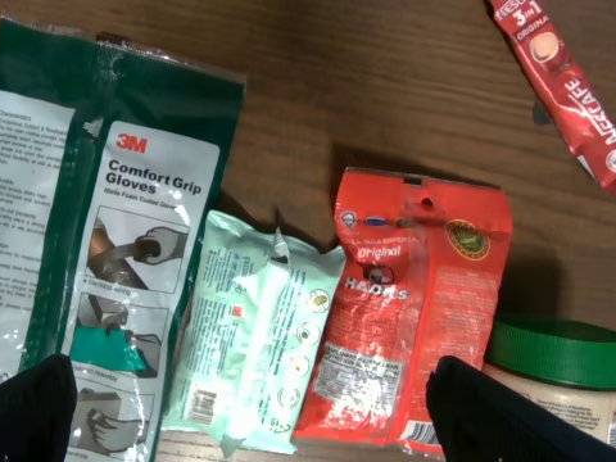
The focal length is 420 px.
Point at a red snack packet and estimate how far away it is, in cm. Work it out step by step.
Position in the image: (407, 315)
Endpoints: (333, 301), (490, 328)
Size in pixels = √((490 − 333)² + (328 − 301)²) = 159 px
Real size ≈ 8.9 cm
Depth = focal length × real size / size in pixels = 420 × 8.9 / 159 = 23.5 cm
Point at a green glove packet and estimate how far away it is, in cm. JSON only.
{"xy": [78, 244], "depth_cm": 22.1}
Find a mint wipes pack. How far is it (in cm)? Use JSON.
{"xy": [252, 335], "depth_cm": 22.5}
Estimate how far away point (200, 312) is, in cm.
22.5
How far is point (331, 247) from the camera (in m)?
0.252
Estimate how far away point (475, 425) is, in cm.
7.7
